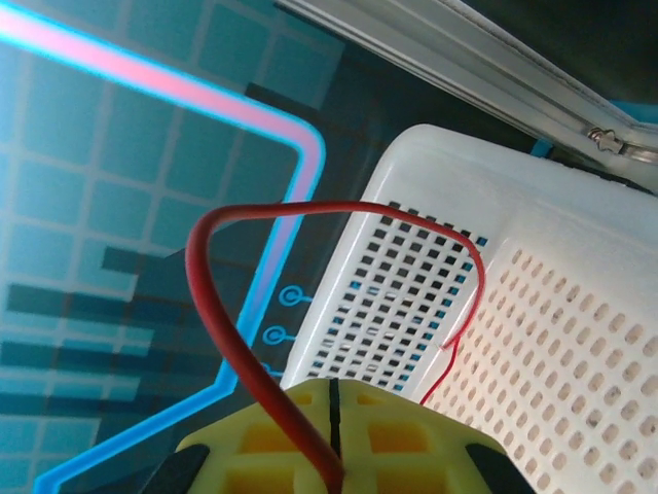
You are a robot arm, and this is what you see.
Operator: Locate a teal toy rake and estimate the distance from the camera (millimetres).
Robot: Not in frame.
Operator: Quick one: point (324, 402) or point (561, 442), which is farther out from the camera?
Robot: Point (561, 442).
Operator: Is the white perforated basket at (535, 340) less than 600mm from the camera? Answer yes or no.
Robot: Yes.
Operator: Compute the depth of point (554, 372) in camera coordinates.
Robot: ~233mm.
